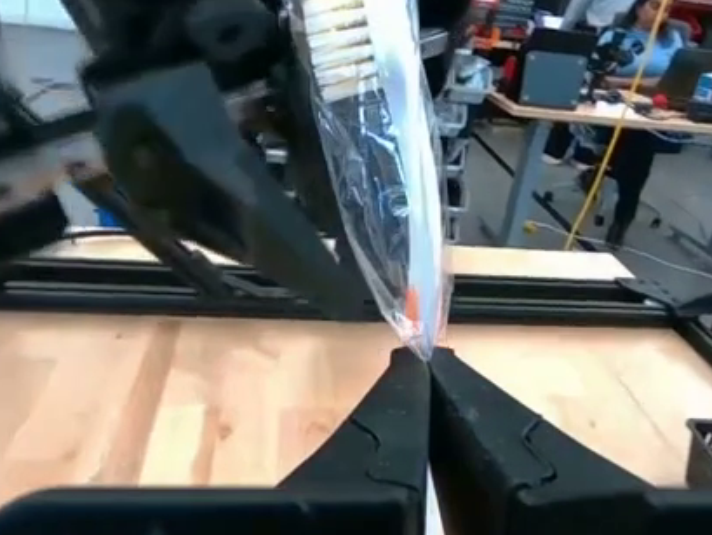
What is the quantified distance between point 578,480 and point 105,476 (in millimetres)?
393

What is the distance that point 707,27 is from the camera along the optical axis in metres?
4.342

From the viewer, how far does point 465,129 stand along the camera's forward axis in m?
2.137

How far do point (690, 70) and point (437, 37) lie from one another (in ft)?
9.459

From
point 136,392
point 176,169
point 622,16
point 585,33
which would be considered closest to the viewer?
point 176,169

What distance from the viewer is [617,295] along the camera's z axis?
0.652m

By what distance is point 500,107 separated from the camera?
2.136 meters

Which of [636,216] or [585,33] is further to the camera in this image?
[636,216]

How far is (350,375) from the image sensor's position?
1.638 ft

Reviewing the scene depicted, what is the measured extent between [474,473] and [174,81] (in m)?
0.124

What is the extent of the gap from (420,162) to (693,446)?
41.5cm

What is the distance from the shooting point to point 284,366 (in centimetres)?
49.9

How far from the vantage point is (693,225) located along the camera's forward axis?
3137 mm

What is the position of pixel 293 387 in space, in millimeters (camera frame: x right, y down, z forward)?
(-53, 102, 478)

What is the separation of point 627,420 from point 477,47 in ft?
5.980

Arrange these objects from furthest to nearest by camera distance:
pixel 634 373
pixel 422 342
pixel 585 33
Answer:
pixel 585 33 → pixel 634 373 → pixel 422 342

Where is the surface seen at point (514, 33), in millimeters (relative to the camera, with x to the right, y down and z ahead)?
(589, -866, 2077)

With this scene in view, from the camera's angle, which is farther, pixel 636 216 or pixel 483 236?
pixel 636 216

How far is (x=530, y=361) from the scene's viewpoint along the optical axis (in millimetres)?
546

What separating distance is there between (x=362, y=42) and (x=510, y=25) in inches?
88.07

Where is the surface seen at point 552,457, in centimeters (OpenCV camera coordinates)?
(2.2, 2.2, 6.3)

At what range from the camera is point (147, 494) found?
0.035 metres

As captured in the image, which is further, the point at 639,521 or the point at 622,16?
the point at 622,16
